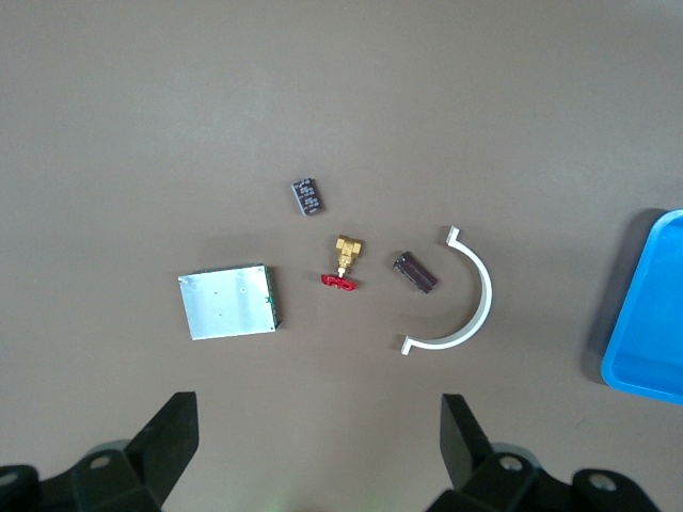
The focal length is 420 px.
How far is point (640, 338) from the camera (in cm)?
59.6
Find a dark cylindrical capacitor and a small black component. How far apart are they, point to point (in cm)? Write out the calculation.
Dark cylindrical capacitor: pixel (413, 273), depth: about 58.4 cm
Small black component: pixel (307, 197), depth: about 57.6 cm
Difference in the image plane: about 18.2 cm
Depth difference = 58.4 - 57.6 = 0.8 cm
Straight-line distance = sqrt(difference in the image plane^2 + depth difference^2) = sqrt(18.2^2 + 0.8^2) = 18.2 cm
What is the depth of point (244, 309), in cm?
60.0
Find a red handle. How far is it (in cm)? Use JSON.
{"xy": [338, 283], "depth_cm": 58.0}
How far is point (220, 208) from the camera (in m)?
0.610
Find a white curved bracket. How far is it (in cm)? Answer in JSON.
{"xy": [487, 299], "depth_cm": 58.3}
